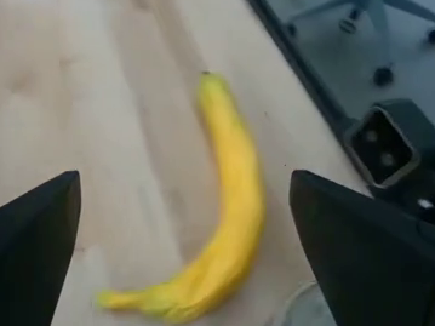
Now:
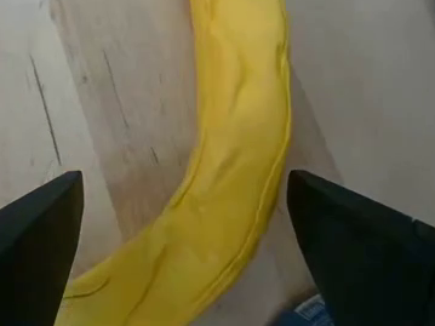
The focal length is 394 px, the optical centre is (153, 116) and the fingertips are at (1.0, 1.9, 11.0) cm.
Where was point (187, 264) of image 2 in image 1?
[216, 265]
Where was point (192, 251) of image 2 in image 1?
[217, 259]
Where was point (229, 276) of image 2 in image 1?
[235, 272]
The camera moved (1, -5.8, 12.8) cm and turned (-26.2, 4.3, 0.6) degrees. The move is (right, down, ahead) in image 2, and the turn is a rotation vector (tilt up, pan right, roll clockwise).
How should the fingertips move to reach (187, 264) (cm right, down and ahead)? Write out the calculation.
Match in image 1: (216, 265)
Lens distortion: small
Without the rotation = (216, 265) rotated by (26.2, -4.3, -0.6) degrees = (183, 77)
Disparity in y = 77 - 264 = -187 px
Pixels from centre = 77 - 116 = -39 px
Depth = (focal length * move down - pixels from centre * move ahead) / disparity = (394 * (-5.8) - (-39) * 12.8) / (-187) = (-2285.2 - (-499.2)) / (-187) = -1786 / (-187) = 9.6 cm
Right of the camera = (x - centre x) * depth / focal length = (187 - 153) * 9.6 / 394 = 0.8 cm
Down from the camera = (y - centre y) * depth / focal length = (264 - 116) * 9.6 / 394 = 3.6 cm
Offset = (right, down, depth) - fingertips = (0.8, 3.6, 9.6) - (1.0, 1.9, 11.0) = (-0.2, 1.7, -1.4) cm
Between the fingers? maybe
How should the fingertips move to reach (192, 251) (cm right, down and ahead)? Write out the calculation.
Match in image 1: (217, 259)
Lens distortion: small
Without the rotation = (217, 259) rotated by (26.2, -4.3, -0.6) degrees = (184, 72)
Disparity in y = 72 - 251 = -179 px
Pixels from centre = 72 - 116 = -44 px
Depth = (focal length * move down - pixels from centre * move ahead) / disparity = (394 * (-5.8) - (-44) * 12.8) / (-179) = (-2285.2 - (-563.2)) / (-179) = -1722 / (-179) = 9.6 cm
Right of the camera = (x - centre x) * depth / focal length = (192 - 153) * 9.6 / 394 = 1.0 cm
Down from the camera = (y - centre y) * depth / focal length = (251 - 116) * 9.6 / 394 = 3.3 cm
Offset = (right, down, depth) - fingertips = (1.0, 3.3, 9.6) - (1.0, 1.9, 11.0) = (0.0, 1.4, -1.4) cm
Between the fingers? yes
